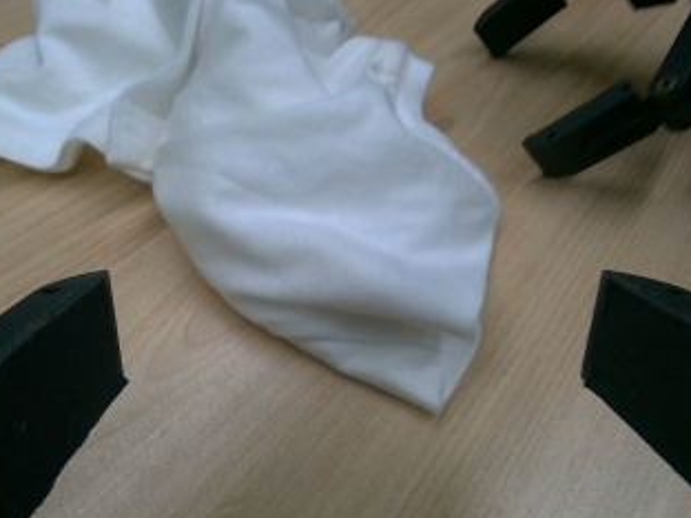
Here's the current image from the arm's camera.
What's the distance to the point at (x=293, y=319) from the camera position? about 0.143m
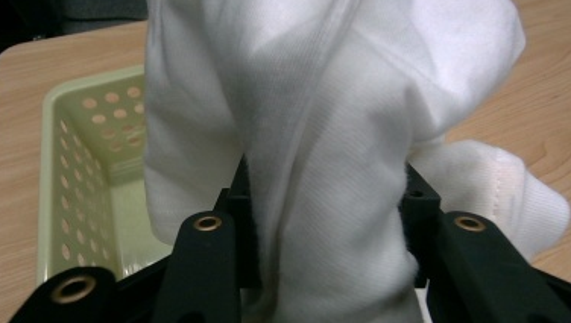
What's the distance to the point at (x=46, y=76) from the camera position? about 0.331m
